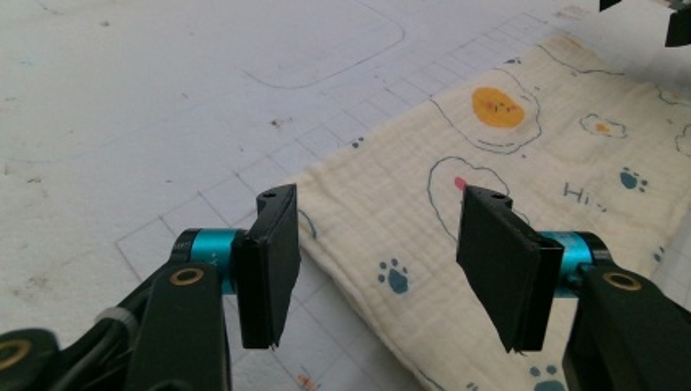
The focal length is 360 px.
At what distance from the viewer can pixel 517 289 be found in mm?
73

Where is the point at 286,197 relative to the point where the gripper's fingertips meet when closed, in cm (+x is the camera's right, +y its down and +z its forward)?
(-2.5, -0.7, -2.0)

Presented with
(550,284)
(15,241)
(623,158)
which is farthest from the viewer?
(623,158)

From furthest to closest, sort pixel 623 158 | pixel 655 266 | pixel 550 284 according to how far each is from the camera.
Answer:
1. pixel 623 158
2. pixel 655 266
3. pixel 550 284

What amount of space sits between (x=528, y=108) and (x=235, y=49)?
0.675 feet

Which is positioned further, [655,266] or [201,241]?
[655,266]

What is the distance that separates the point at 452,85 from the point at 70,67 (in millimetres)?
245

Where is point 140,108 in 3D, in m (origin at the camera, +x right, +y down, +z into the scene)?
(-0.115, -0.049, 0.197)

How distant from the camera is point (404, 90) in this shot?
240 mm

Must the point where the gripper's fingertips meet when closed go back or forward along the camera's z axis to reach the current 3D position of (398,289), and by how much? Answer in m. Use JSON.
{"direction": "forward", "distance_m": 0.035}

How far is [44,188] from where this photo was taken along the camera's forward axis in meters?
0.157

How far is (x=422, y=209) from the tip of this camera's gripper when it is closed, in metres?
0.070

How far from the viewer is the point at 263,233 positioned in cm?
7.4

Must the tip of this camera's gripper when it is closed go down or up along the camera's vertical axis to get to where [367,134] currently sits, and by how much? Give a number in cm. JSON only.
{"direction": "up", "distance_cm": 4.2}

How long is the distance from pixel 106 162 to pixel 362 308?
0.461 ft

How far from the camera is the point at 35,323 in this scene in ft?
0.404

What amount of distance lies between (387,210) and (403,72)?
0.128 m

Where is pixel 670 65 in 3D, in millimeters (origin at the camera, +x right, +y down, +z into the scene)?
(295, -118, 319)

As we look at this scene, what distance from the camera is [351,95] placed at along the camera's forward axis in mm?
229

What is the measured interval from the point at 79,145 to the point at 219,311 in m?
0.168

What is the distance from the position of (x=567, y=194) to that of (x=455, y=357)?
122 millimetres

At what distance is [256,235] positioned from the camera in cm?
7.4

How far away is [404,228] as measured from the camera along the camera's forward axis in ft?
0.552

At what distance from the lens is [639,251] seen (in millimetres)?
179

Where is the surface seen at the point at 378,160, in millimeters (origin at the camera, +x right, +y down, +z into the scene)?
(18, -19, 191)

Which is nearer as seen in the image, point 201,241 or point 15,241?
point 201,241

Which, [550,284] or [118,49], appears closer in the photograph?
[550,284]
